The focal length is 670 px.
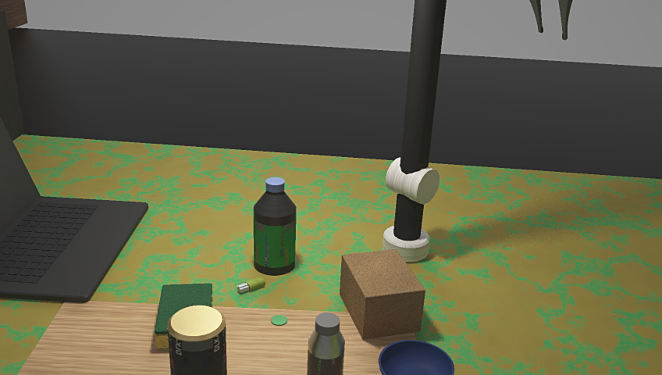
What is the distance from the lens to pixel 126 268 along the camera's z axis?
108.8cm

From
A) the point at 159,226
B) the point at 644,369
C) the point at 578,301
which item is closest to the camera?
the point at 644,369

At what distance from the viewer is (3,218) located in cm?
115.6

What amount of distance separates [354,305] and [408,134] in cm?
28.6

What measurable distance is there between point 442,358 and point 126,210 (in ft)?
2.174

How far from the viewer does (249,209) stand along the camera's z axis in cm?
129.5

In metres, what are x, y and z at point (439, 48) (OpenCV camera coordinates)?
(0.164, -0.210, 1.008)

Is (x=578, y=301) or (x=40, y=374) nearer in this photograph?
(x=40, y=374)

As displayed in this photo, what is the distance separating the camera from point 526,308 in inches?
40.79

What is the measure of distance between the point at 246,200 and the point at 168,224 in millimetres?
172

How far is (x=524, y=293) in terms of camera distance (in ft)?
3.521

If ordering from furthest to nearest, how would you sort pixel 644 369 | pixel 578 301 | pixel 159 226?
pixel 159 226, pixel 578 301, pixel 644 369

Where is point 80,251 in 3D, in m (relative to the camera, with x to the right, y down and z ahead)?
(-0.414, 0.106, 1.102)

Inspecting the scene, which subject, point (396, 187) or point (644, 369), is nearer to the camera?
point (644, 369)

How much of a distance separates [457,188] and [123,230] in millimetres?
687

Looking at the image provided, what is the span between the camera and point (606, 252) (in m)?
1.204

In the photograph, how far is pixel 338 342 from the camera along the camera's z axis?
813mm

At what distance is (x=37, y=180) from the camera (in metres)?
1.370

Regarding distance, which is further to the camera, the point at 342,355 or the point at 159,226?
the point at 159,226

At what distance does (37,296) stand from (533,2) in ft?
3.297

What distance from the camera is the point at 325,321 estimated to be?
2.661 ft

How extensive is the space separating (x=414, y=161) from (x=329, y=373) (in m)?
0.396

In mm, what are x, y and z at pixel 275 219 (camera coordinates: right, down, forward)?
(-86, 51, 1044)
